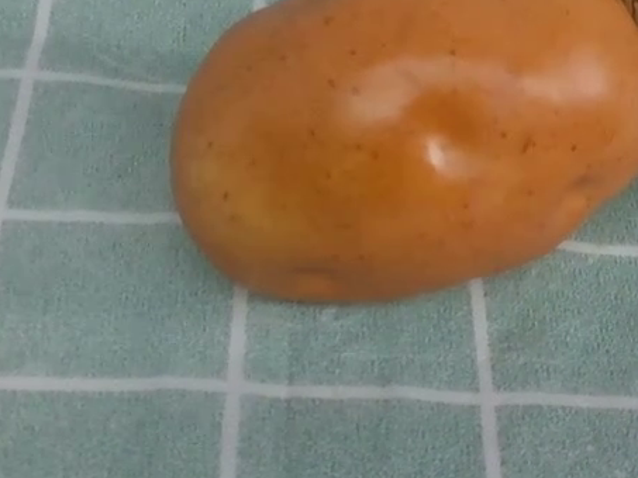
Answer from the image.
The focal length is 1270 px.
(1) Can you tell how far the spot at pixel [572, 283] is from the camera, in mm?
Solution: 265 mm
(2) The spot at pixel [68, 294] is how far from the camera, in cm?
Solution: 25.0 cm
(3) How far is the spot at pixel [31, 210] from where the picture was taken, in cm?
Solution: 26.3 cm
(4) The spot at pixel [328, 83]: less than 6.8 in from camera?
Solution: no
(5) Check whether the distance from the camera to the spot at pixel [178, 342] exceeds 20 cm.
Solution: yes
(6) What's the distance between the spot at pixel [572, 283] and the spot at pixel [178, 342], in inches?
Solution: 3.3 in
